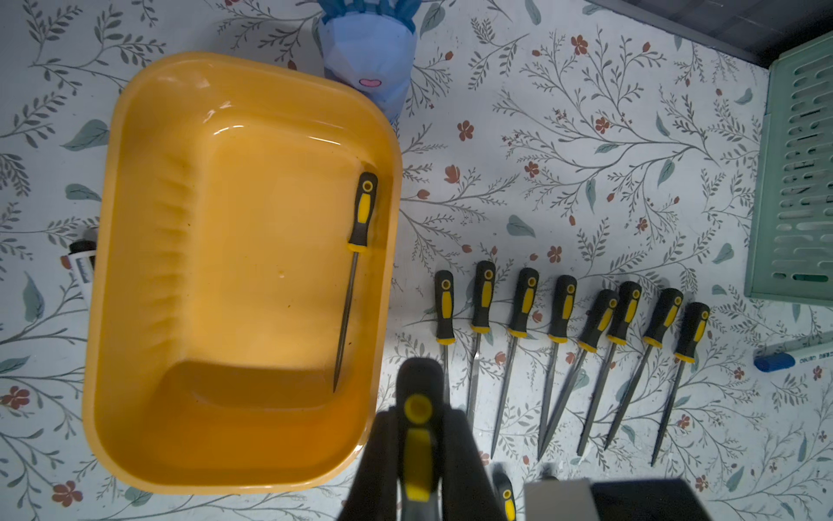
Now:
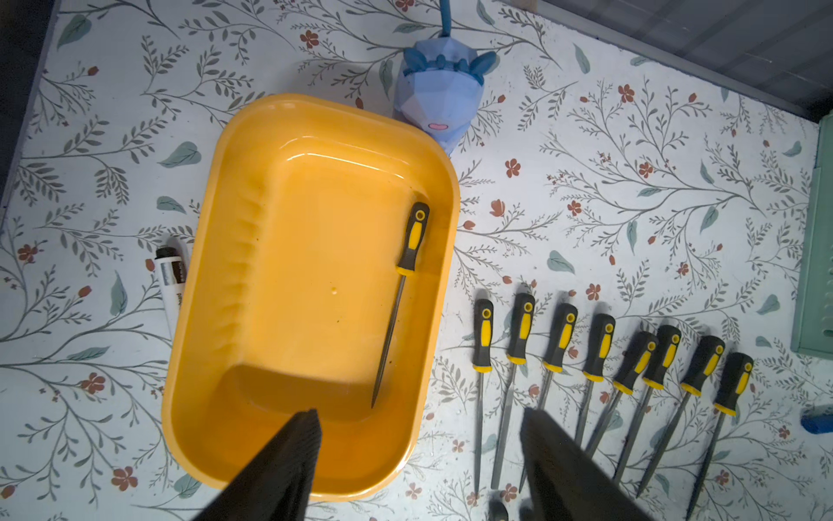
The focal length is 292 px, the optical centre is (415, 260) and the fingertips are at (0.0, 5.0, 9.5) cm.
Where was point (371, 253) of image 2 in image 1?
[320, 231]
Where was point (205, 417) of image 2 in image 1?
[144, 422]
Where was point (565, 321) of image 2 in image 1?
[527, 285]
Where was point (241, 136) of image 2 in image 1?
[144, 108]
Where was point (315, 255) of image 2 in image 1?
[257, 237]
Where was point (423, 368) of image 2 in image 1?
[375, 346]
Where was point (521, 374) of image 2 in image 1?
[486, 343]
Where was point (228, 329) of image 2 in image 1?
[164, 325]
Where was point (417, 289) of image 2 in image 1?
[372, 265]
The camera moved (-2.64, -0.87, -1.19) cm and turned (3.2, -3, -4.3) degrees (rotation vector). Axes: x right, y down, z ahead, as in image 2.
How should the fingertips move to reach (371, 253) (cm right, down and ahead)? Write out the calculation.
In image 1: (320, 231)
Lens distortion: small
With the camera's turn undone = (320, 231) rotated by (-3.2, 3, 4.3) degrees = (339, 241)
Disparity in x = 339 - 371 = -32 px
Pixels from centre = 339 - 415 = -76 px
Depth = (focal length * move right - pixels from centre * move ahead) / disparity = (292 * (-2.64) - (-76) * (-1.19)) / (-32) = (-770.88 - 90.44) / (-32) = -861.32 / (-32) = 26.9 cm
Right of the camera ≈ -4.0 cm
Down from the camera ≈ -0.5 cm
From the fingertips = (right, down, depth) - fingertips = (-4.0, -0.5, 26.9) - (0.0, 5.0, 9.5) = (-4.0, -5.5, 17.4) cm
Between the fingers? no
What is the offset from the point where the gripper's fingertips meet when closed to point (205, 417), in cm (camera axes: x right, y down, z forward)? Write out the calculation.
In image 1: (144, 422)
Lens distortion: small
With the camera's turn undone = (144, 422) rotated by (-3.2, 3, 4.3) degrees = (152, 415)
Disparity in x = 152 - 205 = -53 px
Pixels from centre = 152 - 415 = -263 px
Depth = (focal length * move right - pixels from centre * move ahead) / disparity = (292 * (-2.64) - (-263) * (-1.19)) / (-53) = (-770.88 - 312.97) / (-53) = -1083.85 / (-53) = 20.4 cm
Right of the camera ≈ -14.7 cm
Down from the camera ≈ 10.3 cm
From the fingertips = (right, down, depth) - fingertips = (-14.7, 10.3, 20.4) - (0.0, 5.0, 9.5) = (-14.7, 5.3, 10.9) cm
Between the fingers? no
